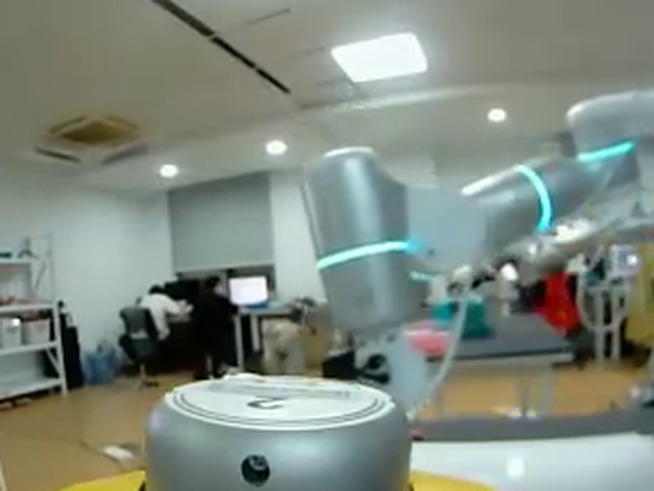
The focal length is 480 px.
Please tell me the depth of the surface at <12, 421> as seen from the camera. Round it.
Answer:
approximately 3.1 meters
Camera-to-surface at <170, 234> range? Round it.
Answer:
approximately 5.6 meters
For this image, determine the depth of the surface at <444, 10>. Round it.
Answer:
approximately 2.7 meters
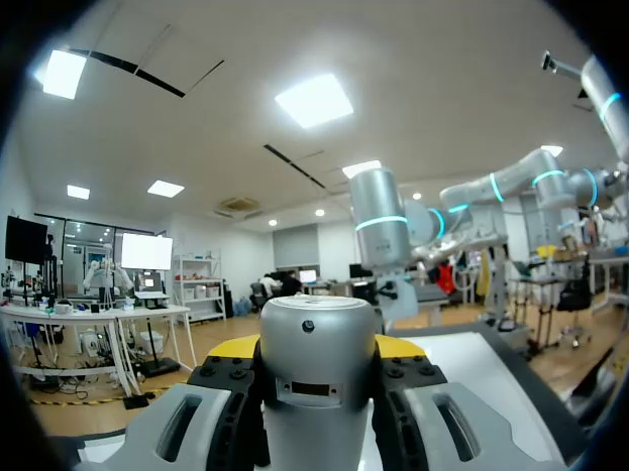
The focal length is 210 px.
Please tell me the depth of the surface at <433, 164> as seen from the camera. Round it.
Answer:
approximately 3.1 meters
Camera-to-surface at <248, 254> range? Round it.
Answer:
approximately 5.6 meters
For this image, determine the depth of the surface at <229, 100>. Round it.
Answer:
approximately 1.6 meters
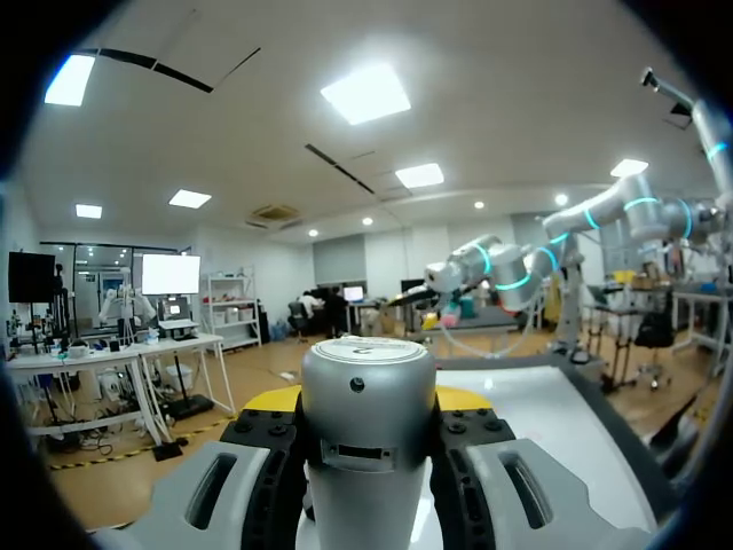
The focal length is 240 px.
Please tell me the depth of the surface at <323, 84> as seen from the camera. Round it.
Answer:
approximately 1.4 meters
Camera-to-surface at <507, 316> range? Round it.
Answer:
approximately 1.8 meters
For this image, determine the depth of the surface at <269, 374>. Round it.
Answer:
approximately 2.9 meters
